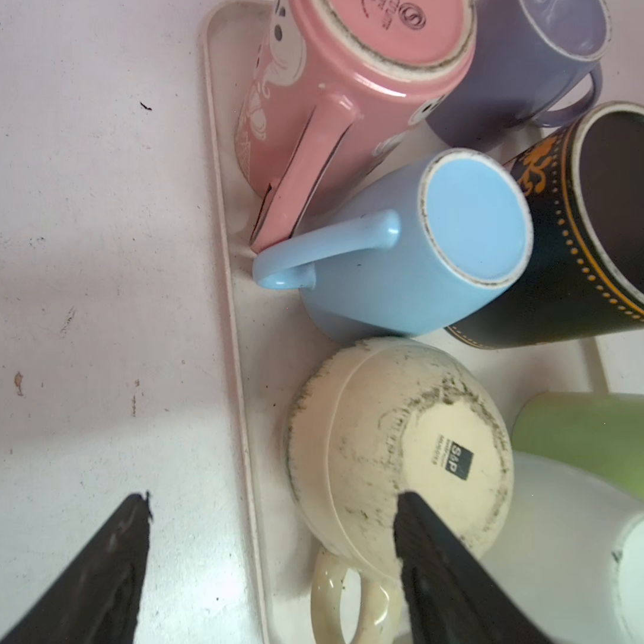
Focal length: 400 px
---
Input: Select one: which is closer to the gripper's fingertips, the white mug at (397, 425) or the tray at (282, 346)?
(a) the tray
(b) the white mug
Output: (b)
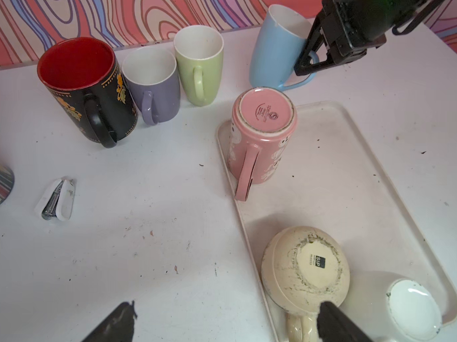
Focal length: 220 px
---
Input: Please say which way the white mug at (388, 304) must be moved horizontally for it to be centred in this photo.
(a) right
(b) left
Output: (b)
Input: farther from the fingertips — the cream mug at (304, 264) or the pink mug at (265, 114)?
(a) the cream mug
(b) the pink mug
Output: (b)
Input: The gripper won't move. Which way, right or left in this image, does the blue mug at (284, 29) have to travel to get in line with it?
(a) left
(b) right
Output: (a)
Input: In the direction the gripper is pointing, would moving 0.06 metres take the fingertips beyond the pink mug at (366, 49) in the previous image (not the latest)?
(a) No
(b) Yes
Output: (a)
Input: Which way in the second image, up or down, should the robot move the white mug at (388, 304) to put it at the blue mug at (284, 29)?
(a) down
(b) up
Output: (b)
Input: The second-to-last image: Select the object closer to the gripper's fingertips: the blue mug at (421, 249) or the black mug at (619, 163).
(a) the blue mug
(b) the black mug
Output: (a)
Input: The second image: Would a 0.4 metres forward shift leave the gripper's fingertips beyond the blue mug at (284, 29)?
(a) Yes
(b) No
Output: (a)
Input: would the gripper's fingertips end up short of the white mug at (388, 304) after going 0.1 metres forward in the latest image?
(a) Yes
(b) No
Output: (b)
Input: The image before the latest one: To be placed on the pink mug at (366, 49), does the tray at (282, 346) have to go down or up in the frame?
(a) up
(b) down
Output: (a)
